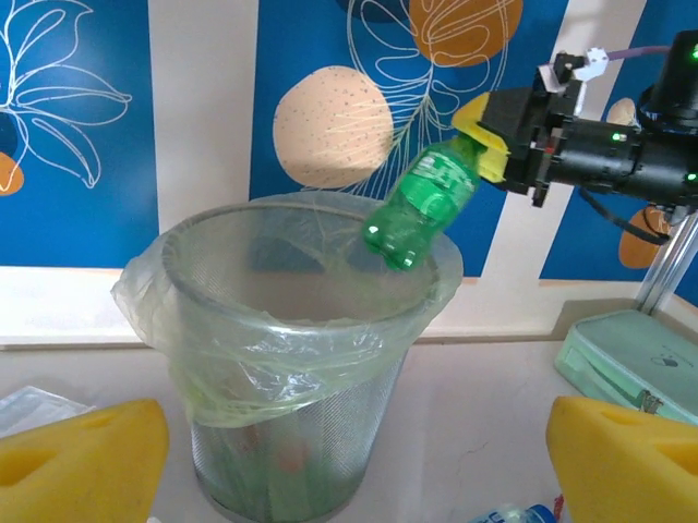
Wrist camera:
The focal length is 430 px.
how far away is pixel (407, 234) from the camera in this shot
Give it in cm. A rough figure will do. 36 cm from the camera.
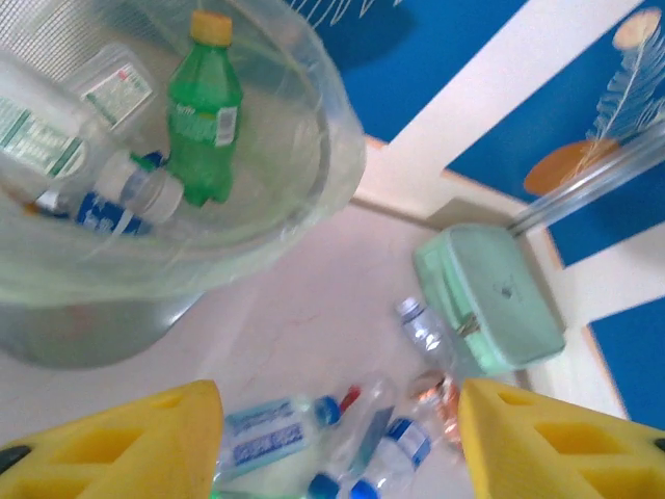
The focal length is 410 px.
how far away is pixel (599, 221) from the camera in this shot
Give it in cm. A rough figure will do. 75 cm from the camera.
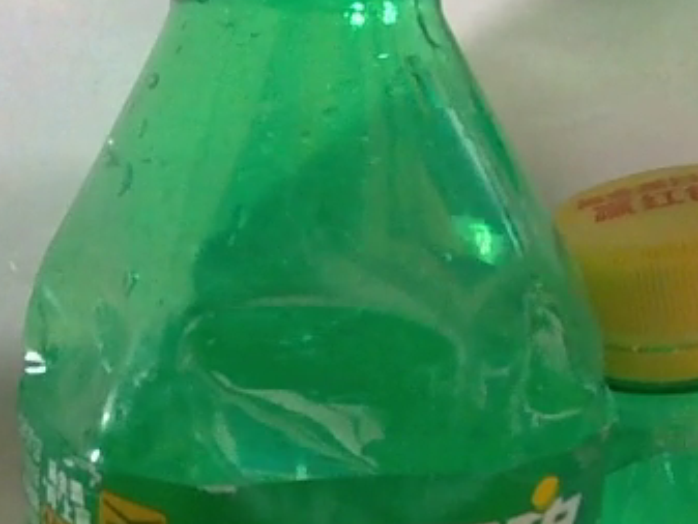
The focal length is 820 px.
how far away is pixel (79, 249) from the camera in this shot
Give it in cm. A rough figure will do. 7 cm from the camera.
